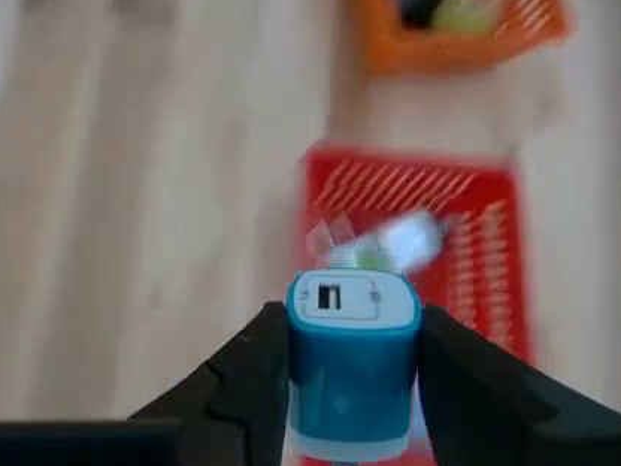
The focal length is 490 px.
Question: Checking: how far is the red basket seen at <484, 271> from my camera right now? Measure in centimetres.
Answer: 26.4 centimetres.

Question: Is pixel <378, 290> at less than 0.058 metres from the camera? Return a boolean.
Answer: False

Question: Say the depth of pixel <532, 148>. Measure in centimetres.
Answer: 32.6 centimetres.

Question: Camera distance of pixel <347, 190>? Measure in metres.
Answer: 0.255 metres.

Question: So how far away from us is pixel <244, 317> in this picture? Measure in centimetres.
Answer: 25.8 centimetres.

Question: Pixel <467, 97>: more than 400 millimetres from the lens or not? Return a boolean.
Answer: False

